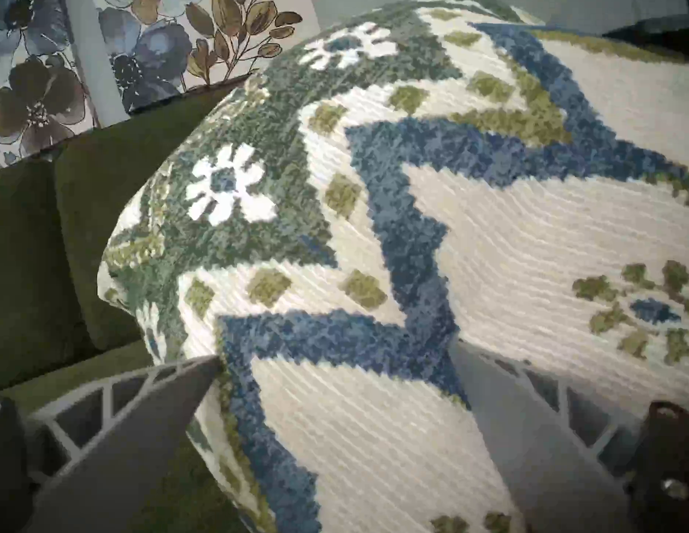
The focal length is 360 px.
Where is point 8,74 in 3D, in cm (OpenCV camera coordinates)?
(-97.6, -56.3, 79.7)

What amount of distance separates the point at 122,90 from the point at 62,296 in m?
0.64

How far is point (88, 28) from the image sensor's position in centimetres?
85.4

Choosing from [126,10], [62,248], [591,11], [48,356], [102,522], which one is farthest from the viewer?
[591,11]

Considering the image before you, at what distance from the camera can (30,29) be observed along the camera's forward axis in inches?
31.02

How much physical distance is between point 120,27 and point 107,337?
87.4cm

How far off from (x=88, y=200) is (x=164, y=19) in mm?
636

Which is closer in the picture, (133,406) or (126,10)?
(133,406)

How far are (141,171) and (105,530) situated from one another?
2.286ft

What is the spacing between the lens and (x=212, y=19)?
922mm

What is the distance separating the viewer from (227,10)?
3.034ft

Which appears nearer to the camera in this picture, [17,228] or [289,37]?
[17,228]

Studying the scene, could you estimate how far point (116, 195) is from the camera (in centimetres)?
61.8

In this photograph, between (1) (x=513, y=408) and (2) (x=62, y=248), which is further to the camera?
(2) (x=62, y=248)

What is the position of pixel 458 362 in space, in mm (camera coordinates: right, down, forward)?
(31, 26, 97)

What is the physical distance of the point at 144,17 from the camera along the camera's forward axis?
0.87m

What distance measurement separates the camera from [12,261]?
563 mm

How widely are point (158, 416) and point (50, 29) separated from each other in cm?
130.0

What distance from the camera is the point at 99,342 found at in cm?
60.7

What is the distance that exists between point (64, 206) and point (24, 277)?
0.16m

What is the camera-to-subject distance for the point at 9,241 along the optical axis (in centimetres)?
56.8

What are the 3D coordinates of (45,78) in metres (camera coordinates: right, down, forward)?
(-0.851, -0.542, 0.835)

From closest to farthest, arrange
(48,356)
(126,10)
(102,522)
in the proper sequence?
(102,522)
(48,356)
(126,10)
